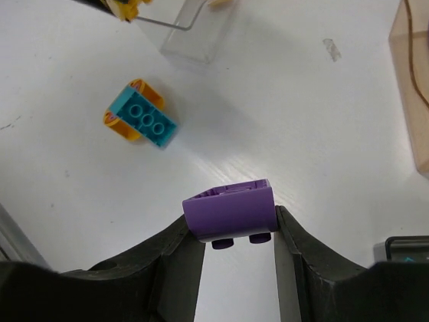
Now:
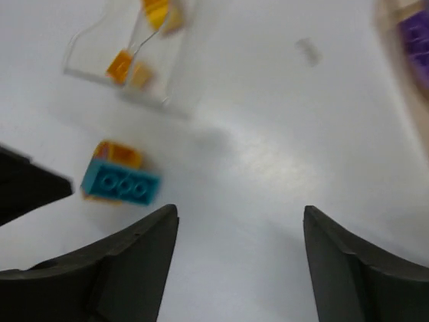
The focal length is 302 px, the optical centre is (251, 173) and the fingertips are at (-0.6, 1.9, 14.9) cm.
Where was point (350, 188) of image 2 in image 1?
[343, 169]
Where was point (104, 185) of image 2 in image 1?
[130, 112]
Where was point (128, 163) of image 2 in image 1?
[154, 103]
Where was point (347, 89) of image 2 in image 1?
[357, 86]
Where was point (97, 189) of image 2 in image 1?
[124, 113]
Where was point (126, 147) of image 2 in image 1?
[156, 91]
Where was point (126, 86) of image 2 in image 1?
[172, 41]
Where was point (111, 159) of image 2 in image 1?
[141, 93]
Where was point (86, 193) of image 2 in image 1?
[113, 114]
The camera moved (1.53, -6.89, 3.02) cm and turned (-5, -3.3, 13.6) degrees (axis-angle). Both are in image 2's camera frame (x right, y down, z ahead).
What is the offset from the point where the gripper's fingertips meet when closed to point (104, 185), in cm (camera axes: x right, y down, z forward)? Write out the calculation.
Match in image 1: (130, 112)
Lens distortion: small
With the camera's turn undone = (130, 112) rotated by (5, 3.3, -13.6) degrees = (134, 114)
Parallax in y = 114 − 185 = -71 px
Pixels from centre = 114 − 173 = -59 px
Depth = (focal length × move down − pixels from centre × move ahead) / parallax = (302 × (-6.89) − (-59) × 3.02) / (-71) = (-2080.78 − (-178.18)) / (-71) = -1902.6 / (-71) = 26.8 cm
Right of the camera = (x − centre x) × depth / focal length = (104 − 251) × 26.8 / 302 = -13.0 cm
Down from the camera = (y − centre y) × depth / focal length = (185 − 173) × 26.8 / 302 = 1.1 cm
From the fingertips = (right, down, depth) − fingertips = (-13.0, 1.1, 26.8) − (-0.6, 1.9, 14.9) = (-12.4, -0.8, 11.9) cm
Between the fingers? no
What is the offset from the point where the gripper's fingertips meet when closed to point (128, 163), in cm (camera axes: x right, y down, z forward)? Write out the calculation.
Match in image 1: (154, 103)
Lens distortion: small
With the camera's turn undone = (154, 103) rotated by (5, 3.3, -13.6) degrees = (154, 99)
Parallax in y = 99 − 163 = -64 px
Pixels from centre = 99 − 173 = -74 px
Depth = (focal length × move down − pixels from centre × move ahead) / parallax = (302 × (-6.89) − (-74) × 3.02) / (-64) = (-2080.78 − (-223.48)) / (-64) = -1857.3 / (-64) = 29.0 cm
Right of the camera = (x − centre x) × depth / focal length = (128 − 251) × 29.0 / 302 = -11.8 cm
Down from the camera = (y − centre y) × depth / focal length = (163 − 173) × 29.0 / 302 = -1.0 cm
From the fingertips = (right, down, depth) − fingertips = (-11.8, -1.0, 29.0) − (-0.6, 1.9, 14.9) = (-11.2, -2.9, 14.1) cm
Between the fingers? no
